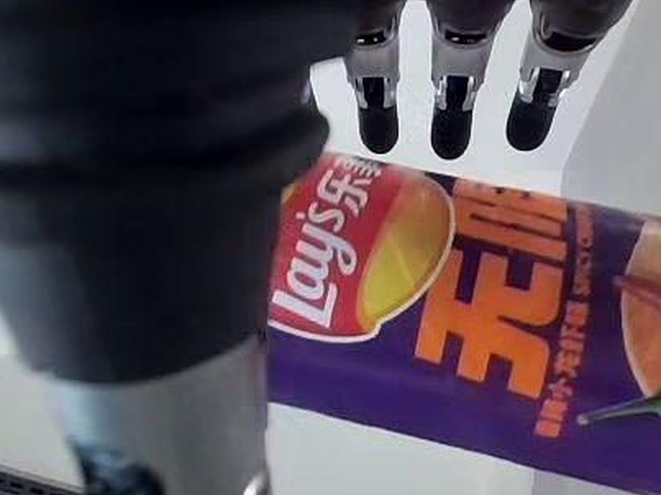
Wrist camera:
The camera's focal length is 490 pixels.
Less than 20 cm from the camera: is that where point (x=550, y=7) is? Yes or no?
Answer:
Yes
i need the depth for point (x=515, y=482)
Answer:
0.473 m
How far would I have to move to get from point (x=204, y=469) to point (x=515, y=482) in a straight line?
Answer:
0.494 m
